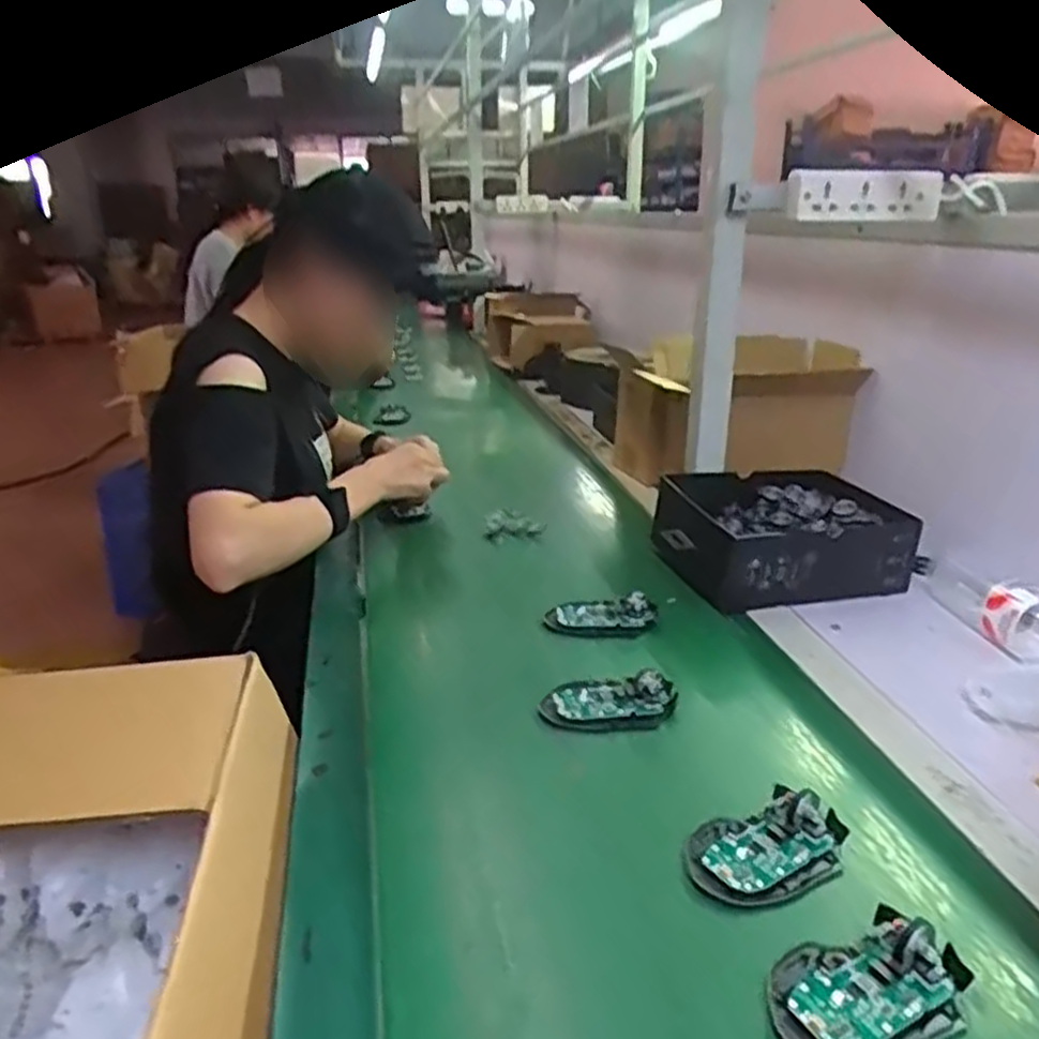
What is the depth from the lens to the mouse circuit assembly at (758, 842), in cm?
54.9
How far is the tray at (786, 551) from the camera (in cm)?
96.2
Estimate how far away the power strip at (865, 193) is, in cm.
88.7
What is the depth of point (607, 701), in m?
0.695
